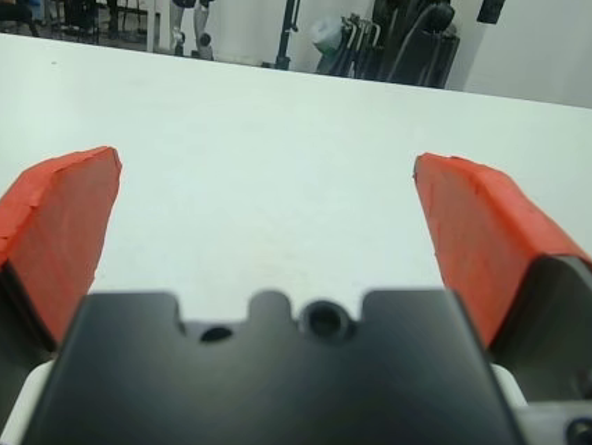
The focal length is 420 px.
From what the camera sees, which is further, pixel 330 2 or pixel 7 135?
pixel 330 2

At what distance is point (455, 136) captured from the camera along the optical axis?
0.50 meters

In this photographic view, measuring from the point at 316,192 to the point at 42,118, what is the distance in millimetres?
227

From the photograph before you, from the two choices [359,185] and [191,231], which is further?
[359,185]

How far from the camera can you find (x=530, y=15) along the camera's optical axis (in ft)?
8.50

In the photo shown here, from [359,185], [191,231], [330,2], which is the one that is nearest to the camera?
[191,231]

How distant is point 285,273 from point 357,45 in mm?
2809

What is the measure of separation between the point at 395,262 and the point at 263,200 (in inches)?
3.54

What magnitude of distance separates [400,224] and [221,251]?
12.7 centimetres

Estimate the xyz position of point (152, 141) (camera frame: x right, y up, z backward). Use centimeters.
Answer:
(-11.4, 6.4, -32.2)

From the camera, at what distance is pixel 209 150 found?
32.9 centimetres

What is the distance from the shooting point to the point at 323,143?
39.9 cm

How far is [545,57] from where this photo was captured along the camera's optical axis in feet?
8.86

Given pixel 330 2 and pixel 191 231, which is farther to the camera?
pixel 330 2

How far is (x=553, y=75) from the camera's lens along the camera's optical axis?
108.20 inches

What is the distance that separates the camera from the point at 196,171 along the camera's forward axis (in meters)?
0.29

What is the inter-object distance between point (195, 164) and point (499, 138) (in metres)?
0.40

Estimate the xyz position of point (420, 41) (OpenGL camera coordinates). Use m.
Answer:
(0.688, 1.006, -2.315)

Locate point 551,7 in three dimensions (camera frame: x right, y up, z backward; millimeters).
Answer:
(1549, 1307, -2564)

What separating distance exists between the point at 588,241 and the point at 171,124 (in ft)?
1.11

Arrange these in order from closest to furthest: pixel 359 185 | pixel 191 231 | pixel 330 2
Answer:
pixel 191 231
pixel 359 185
pixel 330 2

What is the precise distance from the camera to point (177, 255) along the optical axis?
19.9cm

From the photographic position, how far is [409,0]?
2241 millimetres
